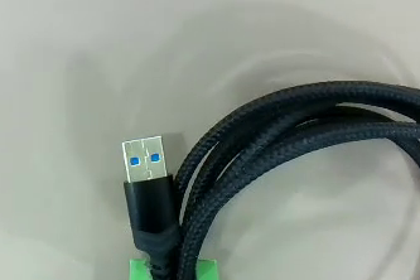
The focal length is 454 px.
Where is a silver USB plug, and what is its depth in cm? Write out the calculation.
Pixel: (148, 163)
Opposite edges: (141, 140), (147, 180)
Apparent size = √((147 − 141)² + (180 − 140)²) = 40 px
Actual size ≈ 1.1 cm
Distance = focal length × actual size / apparent size = 454 × 1.1 / 40 = 12.5 cm
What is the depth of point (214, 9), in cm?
13.4
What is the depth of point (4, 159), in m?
0.146
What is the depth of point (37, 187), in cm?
15.0
